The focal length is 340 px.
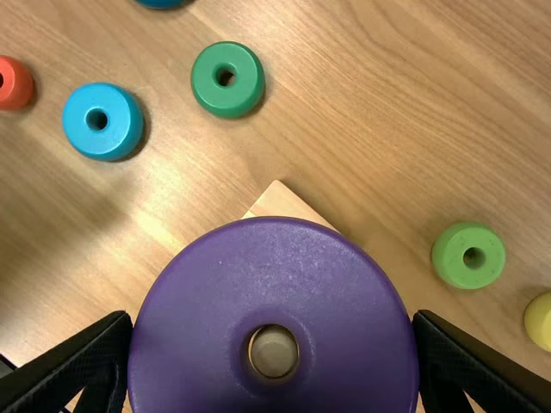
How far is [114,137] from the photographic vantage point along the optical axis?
0.862 feet

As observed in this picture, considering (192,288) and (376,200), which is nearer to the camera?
(192,288)

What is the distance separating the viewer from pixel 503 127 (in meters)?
0.27

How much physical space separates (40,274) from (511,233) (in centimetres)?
40.5

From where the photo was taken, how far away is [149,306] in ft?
0.28

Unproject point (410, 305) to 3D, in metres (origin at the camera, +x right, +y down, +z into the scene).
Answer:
(0.118, 0.083, 0.281)

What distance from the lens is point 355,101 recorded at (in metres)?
0.27

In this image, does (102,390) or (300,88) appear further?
(300,88)

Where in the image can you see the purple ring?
(198, 319)

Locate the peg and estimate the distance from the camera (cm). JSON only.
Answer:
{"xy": [273, 352], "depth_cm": 8.9}

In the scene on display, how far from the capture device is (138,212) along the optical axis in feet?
0.94

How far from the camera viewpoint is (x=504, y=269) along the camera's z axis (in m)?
0.28

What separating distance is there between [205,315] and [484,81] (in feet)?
0.96

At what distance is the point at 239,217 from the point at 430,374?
21.4 centimetres

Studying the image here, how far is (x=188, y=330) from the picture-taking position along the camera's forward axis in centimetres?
8.5

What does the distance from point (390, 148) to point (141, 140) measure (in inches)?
8.17

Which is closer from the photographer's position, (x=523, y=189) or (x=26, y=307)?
(x=523, y=189)

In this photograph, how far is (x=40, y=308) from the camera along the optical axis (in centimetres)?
29.5

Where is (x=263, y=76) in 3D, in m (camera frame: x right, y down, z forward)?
(-0.005, -0.104, 0.263)
